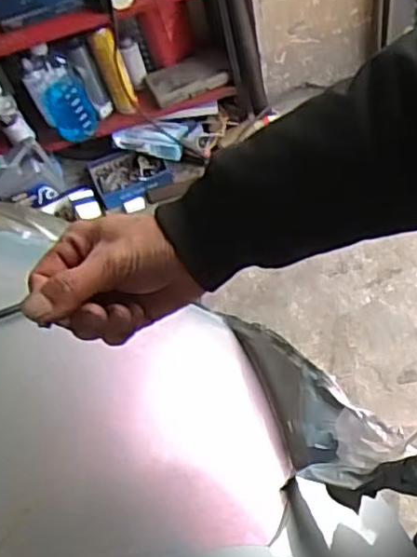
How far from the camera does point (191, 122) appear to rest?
6.224 ft

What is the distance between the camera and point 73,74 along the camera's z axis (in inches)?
66.25

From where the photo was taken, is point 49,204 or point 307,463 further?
point 49,204

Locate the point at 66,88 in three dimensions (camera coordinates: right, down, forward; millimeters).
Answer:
(-331, -447, 1712)

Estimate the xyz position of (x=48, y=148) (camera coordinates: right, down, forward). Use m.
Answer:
(-0.395, -0.314, 1.774)

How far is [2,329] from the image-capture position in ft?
1.931

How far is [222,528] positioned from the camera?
0.482 meters

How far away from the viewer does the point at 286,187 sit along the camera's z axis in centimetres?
40.3

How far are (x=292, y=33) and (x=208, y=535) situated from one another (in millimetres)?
1511

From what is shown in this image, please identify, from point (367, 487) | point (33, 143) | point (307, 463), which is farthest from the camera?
point (33, 143)

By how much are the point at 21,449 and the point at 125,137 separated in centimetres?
137.8

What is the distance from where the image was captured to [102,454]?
518mm

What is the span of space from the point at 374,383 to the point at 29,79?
3.682ft

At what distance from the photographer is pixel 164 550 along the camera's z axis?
0.460 m

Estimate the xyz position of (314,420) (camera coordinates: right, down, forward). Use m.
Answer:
(0.097, 0.131, 0.550)

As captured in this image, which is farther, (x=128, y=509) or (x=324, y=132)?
(x=128, y=509)

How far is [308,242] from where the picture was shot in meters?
0.423

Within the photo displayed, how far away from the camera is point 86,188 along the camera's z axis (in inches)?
70.81

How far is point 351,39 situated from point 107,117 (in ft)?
2.237

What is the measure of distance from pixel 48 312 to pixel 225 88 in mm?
1476

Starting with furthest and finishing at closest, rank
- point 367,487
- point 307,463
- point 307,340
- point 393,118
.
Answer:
point 307,340
point 307,463
point 367,487
point 393,118

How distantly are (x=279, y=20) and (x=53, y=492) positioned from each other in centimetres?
147.4

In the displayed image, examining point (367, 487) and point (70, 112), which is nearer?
point (367, 487)
